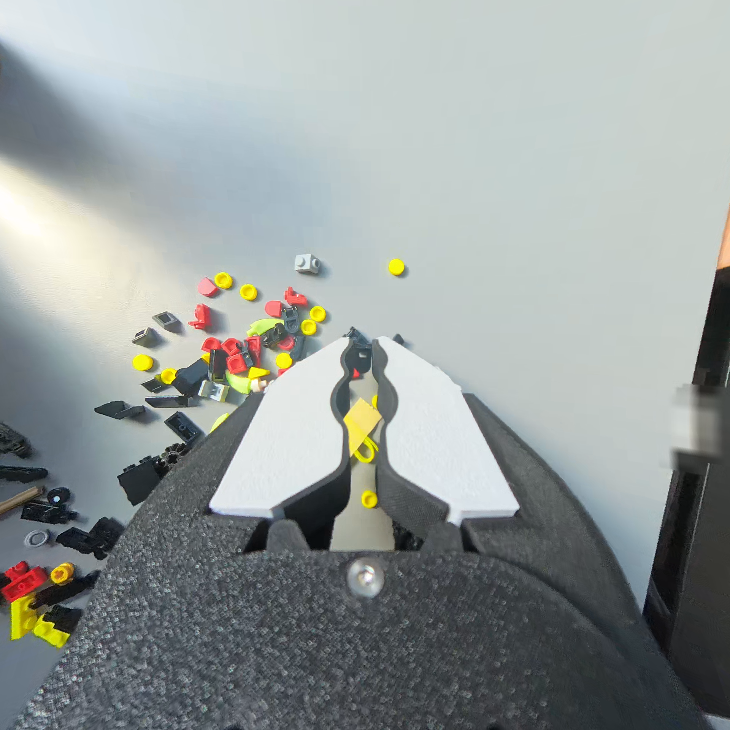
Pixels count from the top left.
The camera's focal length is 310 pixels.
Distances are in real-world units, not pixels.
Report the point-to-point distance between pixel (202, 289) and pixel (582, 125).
9 in
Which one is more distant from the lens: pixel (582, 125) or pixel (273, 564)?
Pixel (582, 125)
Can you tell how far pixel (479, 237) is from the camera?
7 in
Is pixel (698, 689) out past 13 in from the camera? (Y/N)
N
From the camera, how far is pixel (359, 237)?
6 in
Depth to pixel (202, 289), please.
6 in
